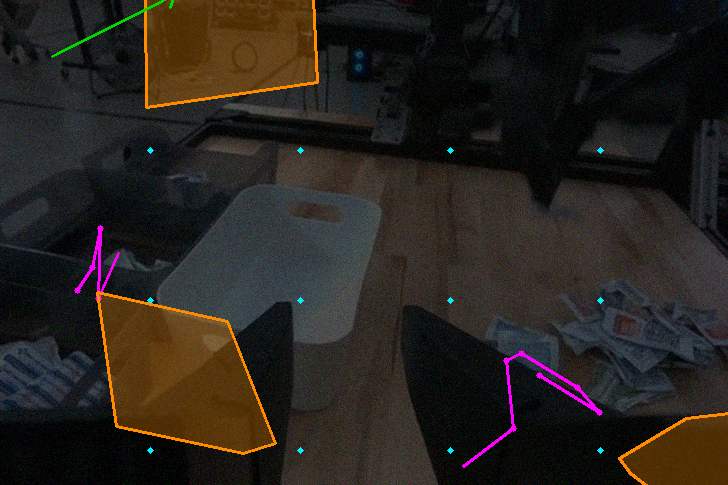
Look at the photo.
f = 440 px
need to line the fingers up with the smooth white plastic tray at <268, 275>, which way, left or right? The smooth white plastic tray at <268, 275>? left.
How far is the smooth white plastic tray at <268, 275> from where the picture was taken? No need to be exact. 44cm, roughly.
